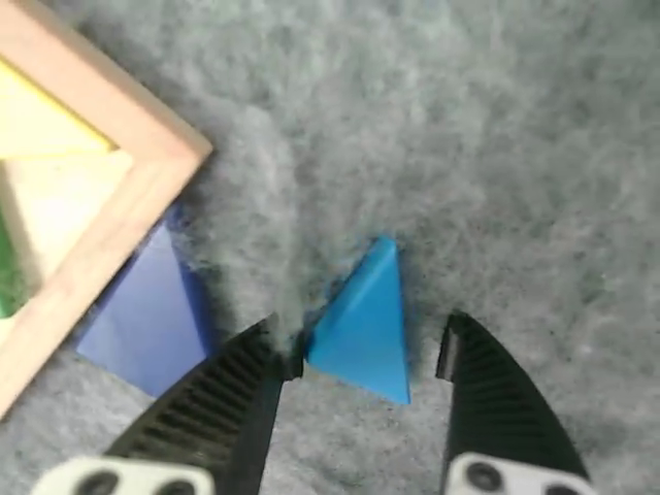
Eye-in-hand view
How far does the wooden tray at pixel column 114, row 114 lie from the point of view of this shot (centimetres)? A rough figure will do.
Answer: About 9 cm
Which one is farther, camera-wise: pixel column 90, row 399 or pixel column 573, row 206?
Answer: Pixel column 90, row 399
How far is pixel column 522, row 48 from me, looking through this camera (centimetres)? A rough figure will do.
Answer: About 9 cm
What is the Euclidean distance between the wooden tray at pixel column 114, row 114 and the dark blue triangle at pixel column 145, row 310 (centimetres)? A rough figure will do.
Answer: About 5 cm
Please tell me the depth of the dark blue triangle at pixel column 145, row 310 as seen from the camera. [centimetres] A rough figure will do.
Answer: About 11 cm
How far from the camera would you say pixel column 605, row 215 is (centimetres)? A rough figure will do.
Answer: About 10 cm
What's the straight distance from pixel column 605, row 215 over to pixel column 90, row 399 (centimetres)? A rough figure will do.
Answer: About 14 cm
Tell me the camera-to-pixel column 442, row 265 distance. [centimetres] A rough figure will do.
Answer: About 11 cm
